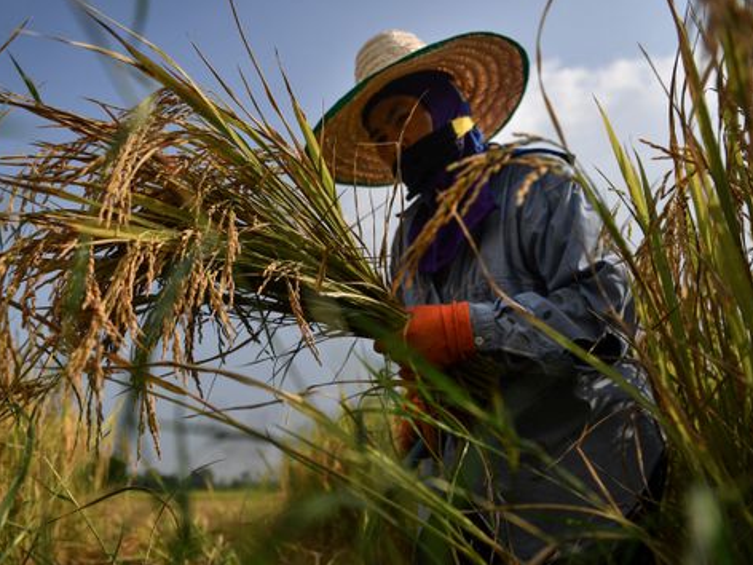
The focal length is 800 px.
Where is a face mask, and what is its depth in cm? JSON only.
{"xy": [429, 158], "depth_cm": 166.6}
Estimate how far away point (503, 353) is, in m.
1.29
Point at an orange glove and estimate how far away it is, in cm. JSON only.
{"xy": [441, 332], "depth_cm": 126.1}
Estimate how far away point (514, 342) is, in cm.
128.0
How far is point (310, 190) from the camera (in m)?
1.25
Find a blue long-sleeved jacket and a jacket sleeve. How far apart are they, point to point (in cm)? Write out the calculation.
Blue long-sleeved jacket: pixel (543, 369), depth ≈ 132.7 cm
Jacket sleeve: pixel (560, 288), depth ≈ 139.5 cm
Offset in the image plane ≈ 14.6 cm
Depth offset = 139.5 - 132.7 = 6.8 cm
Total distance = sqrt(offset in the image plane^2 + depth offset^2) = sqrt(14.6^2 + 6.8^2) = 16.1 cm
